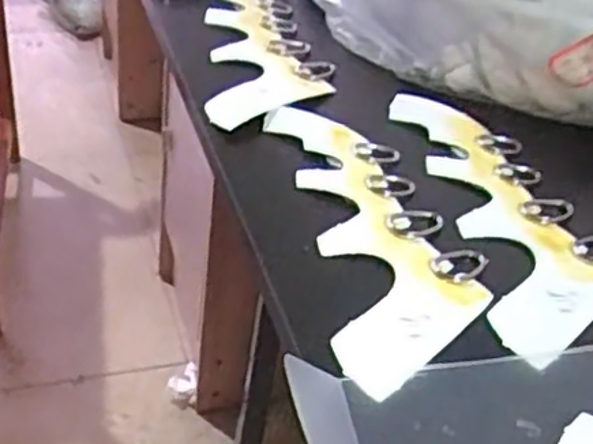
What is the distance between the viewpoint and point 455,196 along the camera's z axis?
46.6cm

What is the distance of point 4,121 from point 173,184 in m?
0.471

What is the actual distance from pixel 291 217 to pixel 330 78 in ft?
0.495

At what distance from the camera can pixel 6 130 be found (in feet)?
5.163

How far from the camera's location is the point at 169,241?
4.603 feet

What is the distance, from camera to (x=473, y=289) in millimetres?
408

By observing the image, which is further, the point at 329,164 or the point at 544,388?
the point at 329,164

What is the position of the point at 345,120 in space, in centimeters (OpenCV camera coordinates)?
(3.1, -6.4, 52.2)

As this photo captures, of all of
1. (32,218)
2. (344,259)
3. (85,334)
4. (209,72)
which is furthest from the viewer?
(32,218)

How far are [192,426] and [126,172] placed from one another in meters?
0.605

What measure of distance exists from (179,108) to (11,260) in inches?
21.51

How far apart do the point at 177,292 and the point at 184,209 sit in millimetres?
194

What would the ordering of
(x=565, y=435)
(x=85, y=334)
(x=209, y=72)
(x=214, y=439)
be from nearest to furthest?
(x=565, y=435) < (x=209, y=72) < (x=214, y=439) < (x=85, y=334)

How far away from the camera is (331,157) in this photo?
48.4 cm

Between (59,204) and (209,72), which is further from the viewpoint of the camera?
(59,204)

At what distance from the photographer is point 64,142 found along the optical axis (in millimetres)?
1699

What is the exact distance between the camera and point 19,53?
1.973 m

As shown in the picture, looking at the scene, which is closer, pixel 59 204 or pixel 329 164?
pixel 329 164

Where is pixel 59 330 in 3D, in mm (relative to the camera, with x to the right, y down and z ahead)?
(-405, 185, 1394)

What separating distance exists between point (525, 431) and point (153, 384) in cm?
97.7

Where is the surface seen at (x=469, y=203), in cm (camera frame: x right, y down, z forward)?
(9.6, -1.0, 46.2)

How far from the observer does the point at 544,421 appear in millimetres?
339

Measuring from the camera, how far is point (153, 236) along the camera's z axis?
4.922 feet
